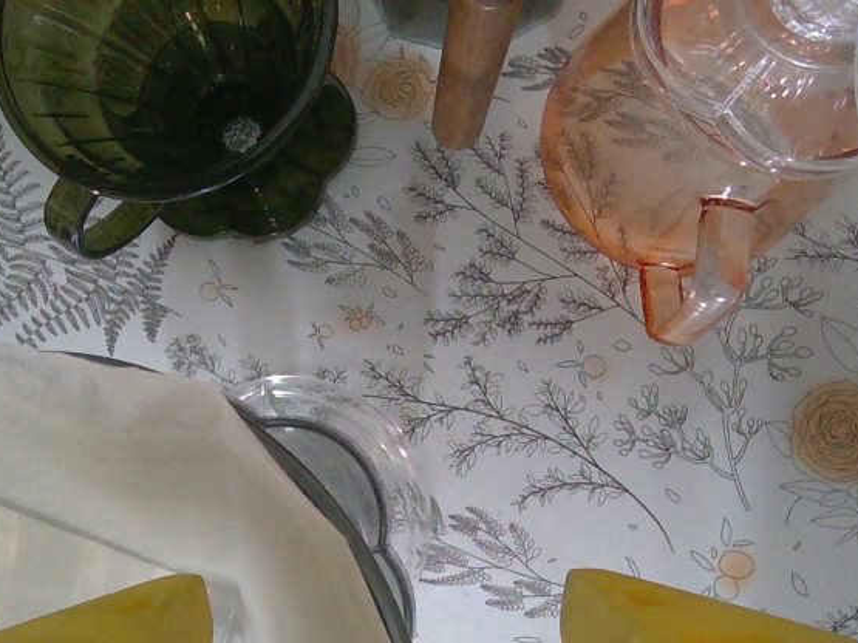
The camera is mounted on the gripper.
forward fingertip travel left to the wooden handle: 132 mm
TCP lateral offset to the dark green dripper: 83 mm left
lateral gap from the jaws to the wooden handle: 29 mm right
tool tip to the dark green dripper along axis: 183 mm
